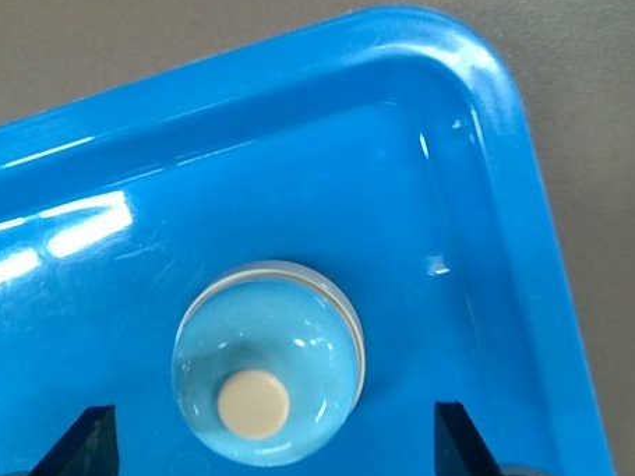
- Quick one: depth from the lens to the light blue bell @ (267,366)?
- 153 millimeters
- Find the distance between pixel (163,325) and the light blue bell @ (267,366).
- 58 millimeters
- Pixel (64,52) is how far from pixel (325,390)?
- 143 millimeters
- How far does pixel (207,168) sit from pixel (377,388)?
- 98 millimeters
